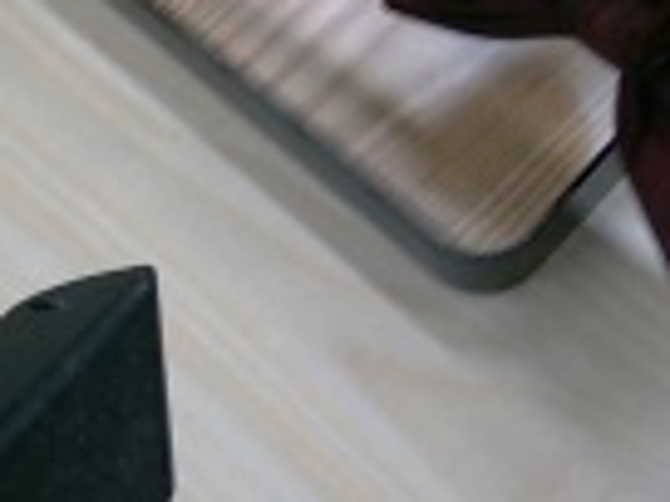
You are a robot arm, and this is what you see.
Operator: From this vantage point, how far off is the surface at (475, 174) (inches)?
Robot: 11.4
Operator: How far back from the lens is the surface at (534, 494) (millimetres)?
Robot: 264
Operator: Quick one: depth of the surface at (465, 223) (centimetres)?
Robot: 28.6
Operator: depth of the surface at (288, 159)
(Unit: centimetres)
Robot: 31.2
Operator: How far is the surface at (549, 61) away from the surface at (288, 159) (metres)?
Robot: 0.080
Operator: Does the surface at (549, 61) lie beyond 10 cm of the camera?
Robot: Yes
